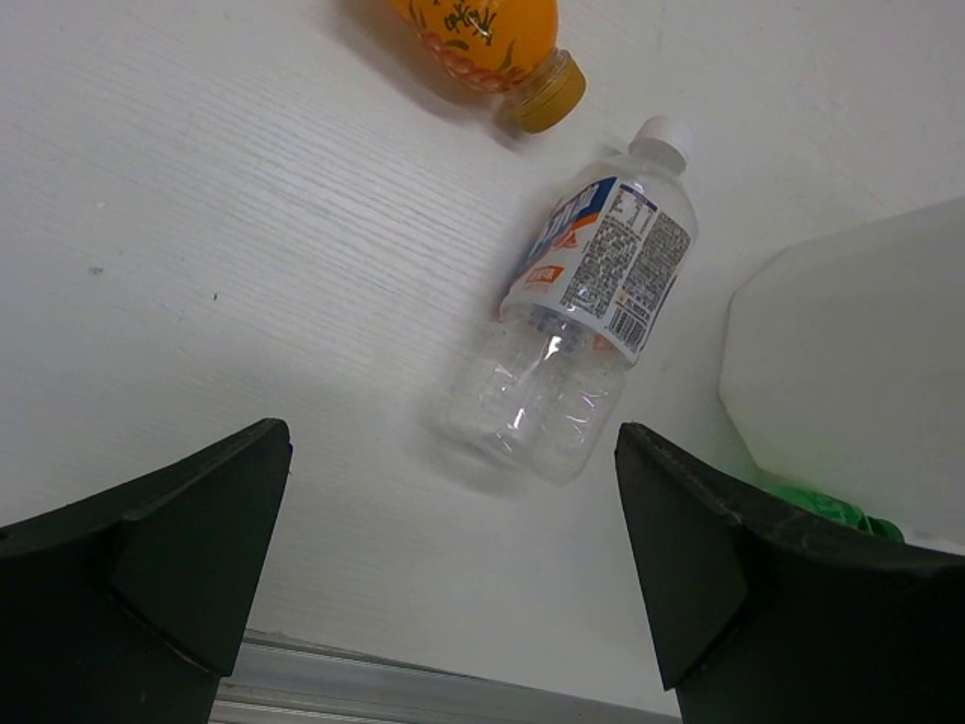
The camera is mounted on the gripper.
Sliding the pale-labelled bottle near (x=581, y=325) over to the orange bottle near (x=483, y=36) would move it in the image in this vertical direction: up.
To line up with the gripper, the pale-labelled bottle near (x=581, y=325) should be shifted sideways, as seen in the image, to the left.
